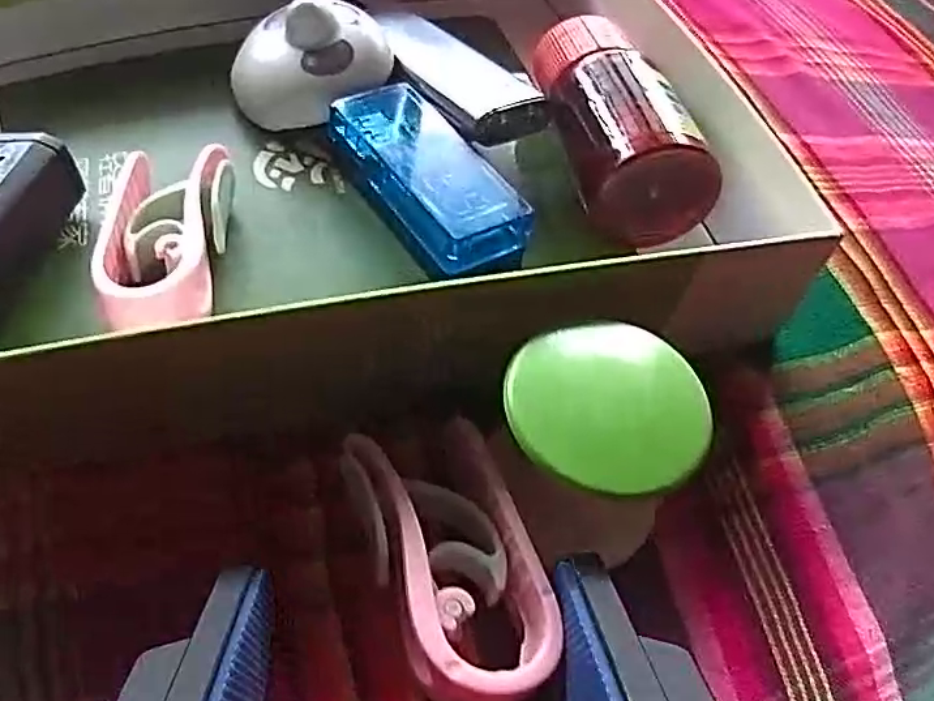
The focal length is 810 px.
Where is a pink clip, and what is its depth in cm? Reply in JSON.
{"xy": [483, 564], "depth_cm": 11.9}
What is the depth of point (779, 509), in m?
0.14
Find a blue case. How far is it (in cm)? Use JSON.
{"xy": [446, 204], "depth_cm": 16.0}
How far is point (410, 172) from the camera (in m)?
0.16
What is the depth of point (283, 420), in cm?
13.8
